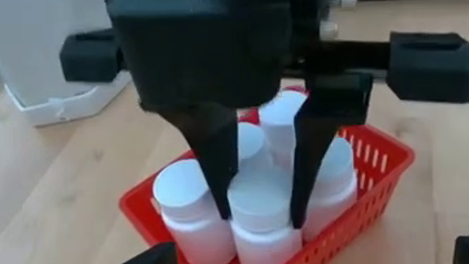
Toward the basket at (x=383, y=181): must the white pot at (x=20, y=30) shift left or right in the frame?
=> right
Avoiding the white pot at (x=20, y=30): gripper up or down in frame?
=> down
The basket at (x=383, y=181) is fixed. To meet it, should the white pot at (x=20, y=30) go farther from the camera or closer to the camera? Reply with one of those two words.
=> closer
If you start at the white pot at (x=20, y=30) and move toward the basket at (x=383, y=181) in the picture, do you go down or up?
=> down
